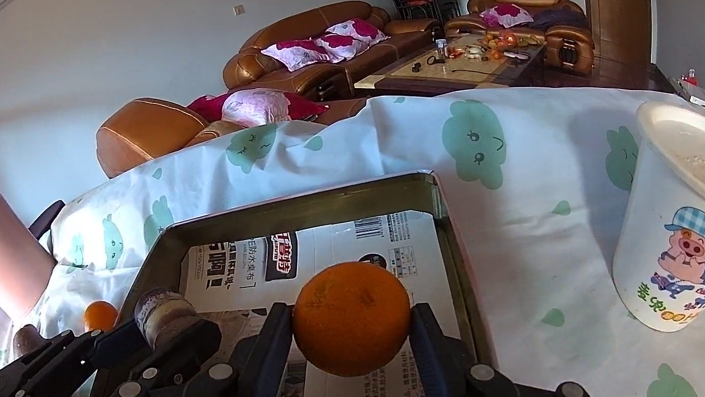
> Does hugging the right side of the frame give more or less clearance from the small orange at (100, 315) than hugging the left side?
More
> Which side, left or right, should the arm veer to deliberately nudge the small orange at (100, 315)?
Left
> Would it be a mistake to say the small orange at (100, 315) is farther from the camera than the large orange at (351, 312)?
No
